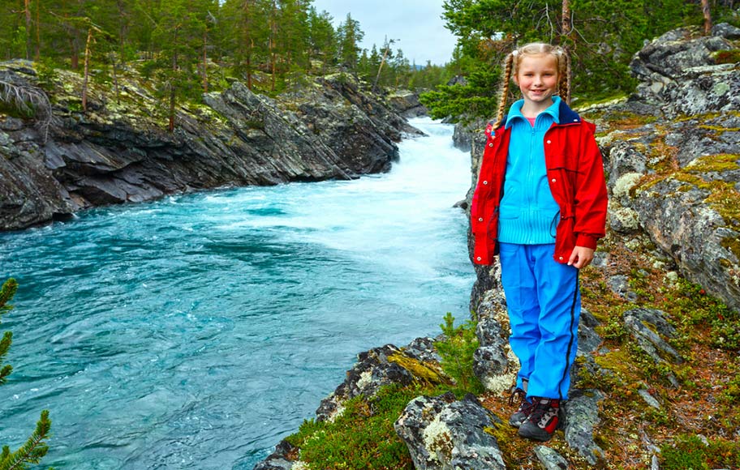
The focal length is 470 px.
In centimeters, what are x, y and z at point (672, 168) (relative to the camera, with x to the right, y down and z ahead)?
(569, -126, 880)

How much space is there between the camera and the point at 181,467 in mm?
7527

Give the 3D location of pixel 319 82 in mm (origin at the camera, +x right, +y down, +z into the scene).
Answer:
(-5723, -17261, 52781)

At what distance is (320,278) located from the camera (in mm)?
16750

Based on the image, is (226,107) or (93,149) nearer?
(93,149)

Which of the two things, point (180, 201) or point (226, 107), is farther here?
point (226, 107)

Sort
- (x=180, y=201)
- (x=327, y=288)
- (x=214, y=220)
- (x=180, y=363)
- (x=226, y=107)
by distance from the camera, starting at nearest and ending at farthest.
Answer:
(x=180, y=363) → (x=327, y=288) → (x=214, y=220) → (x=180, y=201) → (x=226, y=107)

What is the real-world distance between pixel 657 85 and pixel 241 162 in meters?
30.4

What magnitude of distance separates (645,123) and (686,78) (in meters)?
1.38

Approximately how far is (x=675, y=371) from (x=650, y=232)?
3.68m

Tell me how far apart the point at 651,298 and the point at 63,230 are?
25.5 m

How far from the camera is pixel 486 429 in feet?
13.2

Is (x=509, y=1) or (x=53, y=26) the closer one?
(x=509, y=1)

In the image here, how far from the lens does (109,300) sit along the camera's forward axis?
48.0 ft

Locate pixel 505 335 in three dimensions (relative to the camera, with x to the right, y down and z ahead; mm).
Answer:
(1711, 1279, 5922)

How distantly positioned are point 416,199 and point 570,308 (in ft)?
98.3

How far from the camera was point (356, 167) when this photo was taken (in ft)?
153

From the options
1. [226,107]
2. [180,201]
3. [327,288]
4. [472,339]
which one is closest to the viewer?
[472,339]

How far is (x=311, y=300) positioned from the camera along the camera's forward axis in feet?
48.0

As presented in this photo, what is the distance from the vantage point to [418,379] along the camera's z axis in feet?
20.5

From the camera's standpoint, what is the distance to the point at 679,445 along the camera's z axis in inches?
153

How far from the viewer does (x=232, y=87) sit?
1660 inches

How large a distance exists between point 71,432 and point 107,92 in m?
30.2
